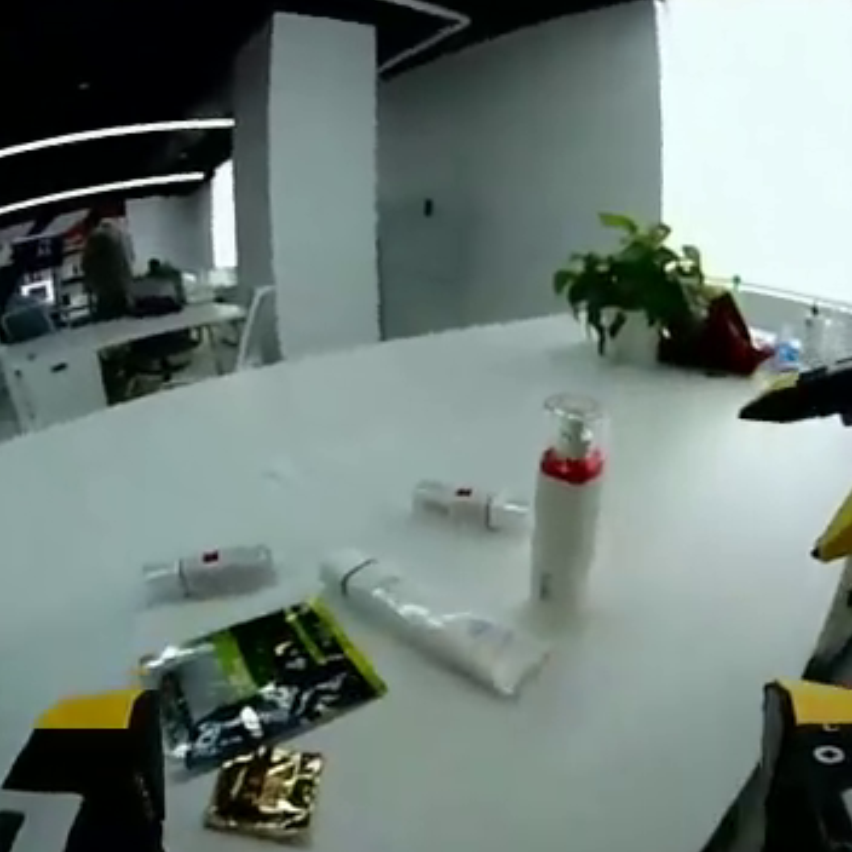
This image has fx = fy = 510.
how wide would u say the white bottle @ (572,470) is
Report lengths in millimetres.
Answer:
Looks like 44 mm.
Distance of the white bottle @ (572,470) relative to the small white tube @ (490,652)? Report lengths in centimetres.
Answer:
Somewhere around 13.5 cm.
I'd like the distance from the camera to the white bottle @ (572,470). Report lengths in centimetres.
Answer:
Maybe 33.4 cm.
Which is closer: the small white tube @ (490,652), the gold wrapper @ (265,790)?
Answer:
The gold wrapper, it seems.
